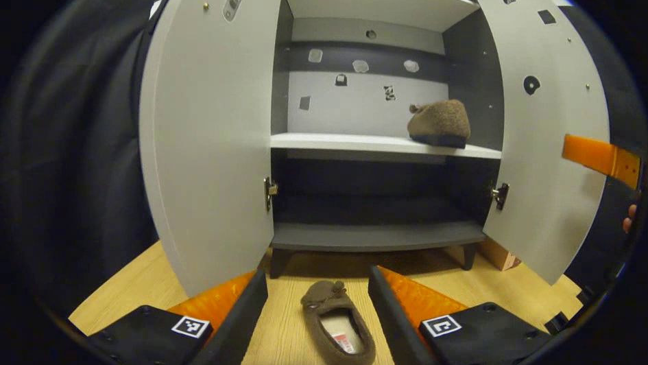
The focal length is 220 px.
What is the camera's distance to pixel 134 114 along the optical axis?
0.63 metres

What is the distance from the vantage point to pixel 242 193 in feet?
0.84

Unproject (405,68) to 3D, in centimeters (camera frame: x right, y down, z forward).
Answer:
(25.8, -39.5, 56.3)

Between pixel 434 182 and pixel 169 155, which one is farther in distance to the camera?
pixel 434 182

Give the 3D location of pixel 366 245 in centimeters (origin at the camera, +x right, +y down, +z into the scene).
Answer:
(7.7, 13.1, 37.9)

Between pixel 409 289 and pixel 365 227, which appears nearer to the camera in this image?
pixel 409 289

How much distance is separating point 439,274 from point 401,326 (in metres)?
0.47

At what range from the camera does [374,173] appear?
0.65m

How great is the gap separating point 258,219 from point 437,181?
23.14 inches

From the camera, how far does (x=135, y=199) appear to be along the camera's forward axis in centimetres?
69.1

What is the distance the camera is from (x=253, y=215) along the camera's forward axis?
296 mm

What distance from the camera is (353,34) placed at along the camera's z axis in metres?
0.52

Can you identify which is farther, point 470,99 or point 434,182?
point 434,182

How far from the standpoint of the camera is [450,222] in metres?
0.45

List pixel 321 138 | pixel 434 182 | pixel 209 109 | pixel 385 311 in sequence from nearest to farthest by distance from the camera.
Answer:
pixel 385 311 < pixel 209 109 < pixel 321 138 < pixel 434 182

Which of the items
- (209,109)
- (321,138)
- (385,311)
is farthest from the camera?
(321,138)

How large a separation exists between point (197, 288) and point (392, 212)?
1.537ft

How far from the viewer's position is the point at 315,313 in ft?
0.96

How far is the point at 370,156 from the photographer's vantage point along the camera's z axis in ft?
2.06

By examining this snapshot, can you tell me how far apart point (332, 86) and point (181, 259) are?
612mm

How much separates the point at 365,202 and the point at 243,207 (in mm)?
394

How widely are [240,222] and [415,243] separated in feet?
1.02

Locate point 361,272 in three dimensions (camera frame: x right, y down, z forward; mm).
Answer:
(88, 234, 463)
